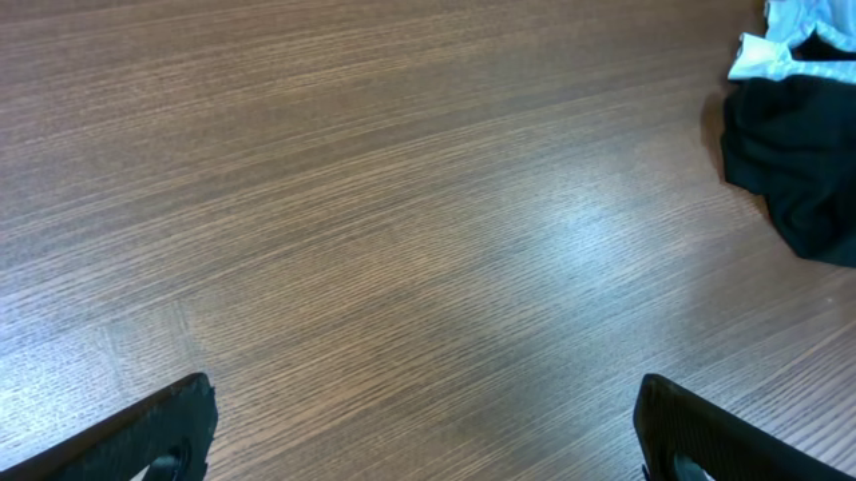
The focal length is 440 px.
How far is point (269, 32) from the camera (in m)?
0.29
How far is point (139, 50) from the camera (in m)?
0.26
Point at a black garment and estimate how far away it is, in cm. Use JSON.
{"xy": [789, 138], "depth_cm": 35.2}
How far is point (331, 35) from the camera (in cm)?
30.2
